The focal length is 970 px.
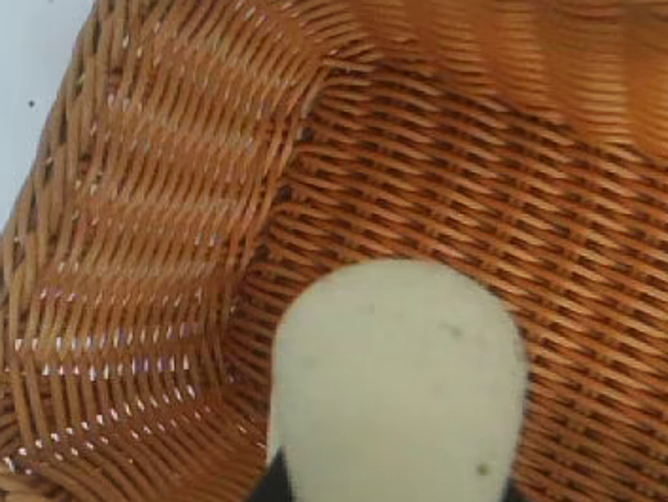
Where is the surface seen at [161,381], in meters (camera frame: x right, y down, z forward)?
(-0.052, 0.040, 0.297)

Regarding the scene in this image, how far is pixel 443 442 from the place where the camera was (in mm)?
94

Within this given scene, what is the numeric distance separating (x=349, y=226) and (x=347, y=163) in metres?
0.020

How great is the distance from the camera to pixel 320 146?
30.4cm

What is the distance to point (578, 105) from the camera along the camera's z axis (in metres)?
0.265

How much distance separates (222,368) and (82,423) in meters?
0.053

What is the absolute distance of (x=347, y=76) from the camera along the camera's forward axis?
0.304 m

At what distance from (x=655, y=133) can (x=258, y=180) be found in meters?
0.122

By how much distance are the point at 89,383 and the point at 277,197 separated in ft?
0.271

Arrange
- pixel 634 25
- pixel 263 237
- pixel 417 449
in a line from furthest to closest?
pixel 263 237, pixel 634 25, pixel 417 449

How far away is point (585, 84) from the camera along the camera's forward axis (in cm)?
25.4

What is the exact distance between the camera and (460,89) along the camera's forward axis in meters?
0.292

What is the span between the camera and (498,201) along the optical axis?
28.7cm

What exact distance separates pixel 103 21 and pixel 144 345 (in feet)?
0.317

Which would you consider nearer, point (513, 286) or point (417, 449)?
point (417, 449)

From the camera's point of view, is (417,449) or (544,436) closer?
(417,449)

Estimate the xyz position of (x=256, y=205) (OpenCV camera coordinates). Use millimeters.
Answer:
(-24, -14, 307)

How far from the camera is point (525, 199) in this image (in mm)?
284

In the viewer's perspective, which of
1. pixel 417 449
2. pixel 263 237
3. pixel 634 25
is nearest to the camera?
pixel 417 449

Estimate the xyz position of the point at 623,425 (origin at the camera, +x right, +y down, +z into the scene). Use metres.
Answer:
(0.082, 0.050, 0.268)

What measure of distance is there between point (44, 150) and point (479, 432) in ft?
0.618

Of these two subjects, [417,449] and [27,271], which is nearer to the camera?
[417,449]

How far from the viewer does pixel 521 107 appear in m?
0.284
